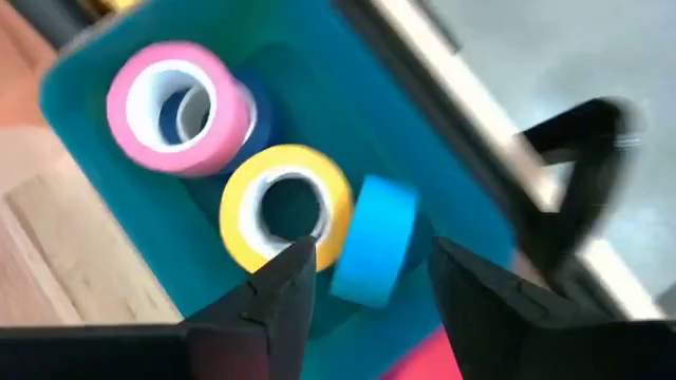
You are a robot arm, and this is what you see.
Input: the camera and the light blue tape roll at (372,253) less than 20 centimetres apart? True or false?
Output: true
Input: depth from camera for the surface at (299,262)
[centimetres] A rough figure will do.
Output: 8
Input: How far back from the lens is the surface at (489,346)? [centimetres] A rough figure will do.
Output: 7
